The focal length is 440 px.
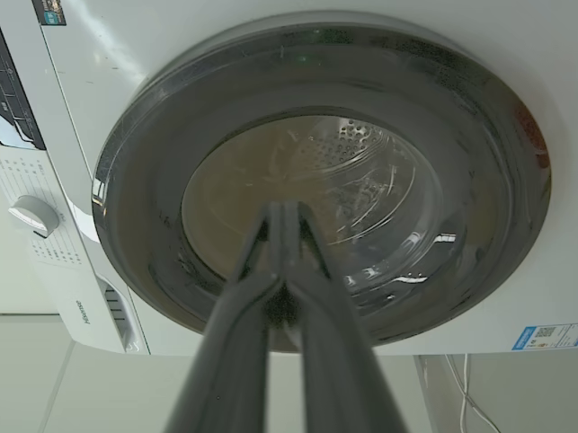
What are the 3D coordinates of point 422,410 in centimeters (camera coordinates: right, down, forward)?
(38.7, 56.3, 133.8)

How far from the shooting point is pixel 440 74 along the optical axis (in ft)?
1.186

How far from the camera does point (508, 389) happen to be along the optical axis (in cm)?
106.2

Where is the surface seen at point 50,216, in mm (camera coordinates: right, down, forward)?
(-284, -1, 520)

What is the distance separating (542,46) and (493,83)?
7.4cm

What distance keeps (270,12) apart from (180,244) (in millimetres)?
291

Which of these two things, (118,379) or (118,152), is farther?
(118,379)

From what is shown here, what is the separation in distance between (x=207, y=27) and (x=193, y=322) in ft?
1.277

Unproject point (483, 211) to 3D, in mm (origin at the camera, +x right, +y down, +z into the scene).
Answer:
(209, -6, 487)

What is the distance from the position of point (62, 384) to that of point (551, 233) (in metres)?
1.288

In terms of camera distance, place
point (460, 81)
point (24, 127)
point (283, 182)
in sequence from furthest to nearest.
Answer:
1. point (283, 182)
2. point (24, 127)
3. point (460, 81)

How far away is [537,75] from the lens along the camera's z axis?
41.3 centimetres

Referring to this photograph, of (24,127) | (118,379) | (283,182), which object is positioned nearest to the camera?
(24,127)

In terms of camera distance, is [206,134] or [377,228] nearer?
[206,134]

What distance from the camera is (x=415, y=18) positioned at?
14.72 inches

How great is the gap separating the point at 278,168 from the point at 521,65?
271 millimetres

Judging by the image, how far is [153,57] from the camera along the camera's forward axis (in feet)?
1.286

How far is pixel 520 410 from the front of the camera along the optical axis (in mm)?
1003

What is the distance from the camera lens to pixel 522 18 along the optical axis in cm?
37.6

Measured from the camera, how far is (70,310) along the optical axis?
0.643 metres

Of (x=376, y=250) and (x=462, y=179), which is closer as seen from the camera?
(x=462, y=179)

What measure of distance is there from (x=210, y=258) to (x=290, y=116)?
0.794 feet

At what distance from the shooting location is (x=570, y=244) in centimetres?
56.9
